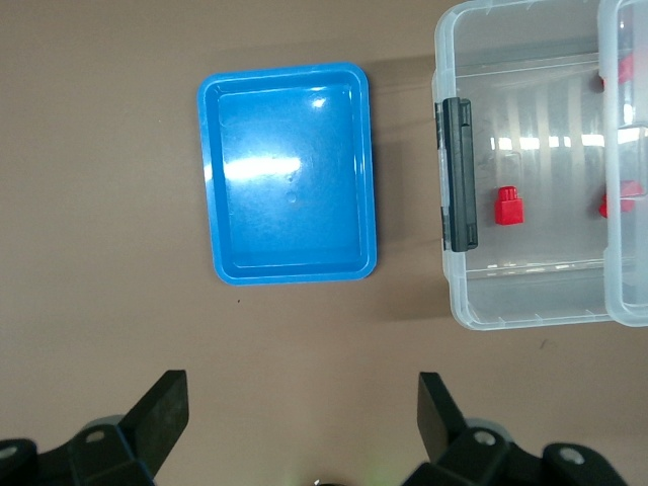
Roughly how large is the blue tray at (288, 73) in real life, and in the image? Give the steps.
True span ~ 33.3 cm
Edge pixels: (281, 68), (293, 282)
Apparent span = sqrt((293 - 281)**2 + (282 - 68)**2) = 214 px
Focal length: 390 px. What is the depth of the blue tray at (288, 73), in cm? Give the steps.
Distance = focal length * true span / apparent span = 390 * 33.3 / 214 = 60.7 cm
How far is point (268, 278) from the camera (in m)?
0.641
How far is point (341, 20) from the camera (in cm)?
60.2
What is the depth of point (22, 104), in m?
0.647
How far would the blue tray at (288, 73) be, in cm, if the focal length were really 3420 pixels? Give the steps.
Distance = focal length * true span / apparent span = 3420 * 33.3 / 214 = 532.2 cm
